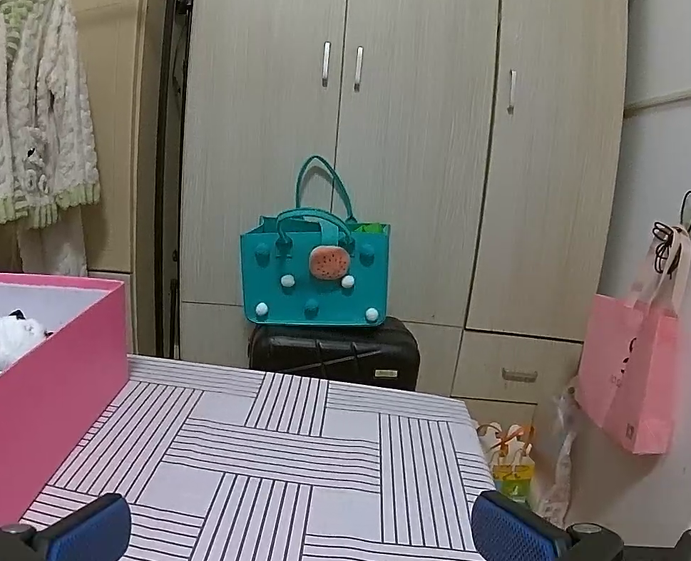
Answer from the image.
### Figure out the depth difference between the spot at pixel (336, 165) and the closer spot at pixel (287, 531)
I need it in cm. Format: JSON
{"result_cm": 85.7}

### Say the depth of the spot at pixel (152, 11). I need it in cm. Format: JSON
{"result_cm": 122.4}

### Range to the spot at pixel (583, 151) in cm? Format: JSON
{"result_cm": 118.4}

### Give the depth of the spot at pixel (455, 392) relative to the camera. I need it in cm. Format: JSON
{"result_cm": 133.8}

